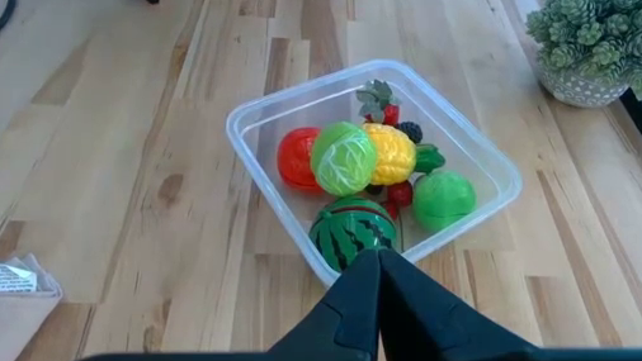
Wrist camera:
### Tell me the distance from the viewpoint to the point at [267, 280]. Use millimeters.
Close to 317 millimeters.

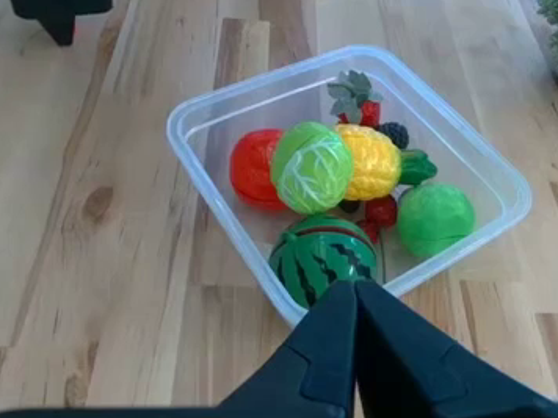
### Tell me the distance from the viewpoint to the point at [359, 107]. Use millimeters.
Close to 366 millimeters.

